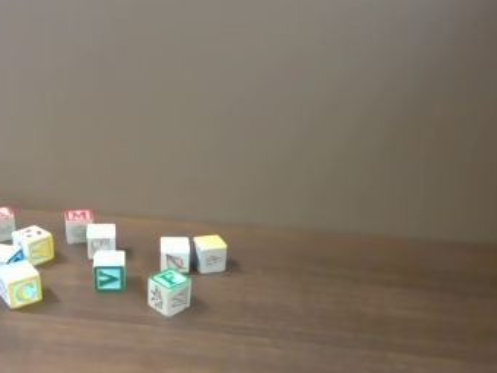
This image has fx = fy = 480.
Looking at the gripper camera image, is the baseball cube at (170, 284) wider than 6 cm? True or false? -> False
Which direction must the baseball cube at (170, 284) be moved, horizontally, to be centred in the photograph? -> right
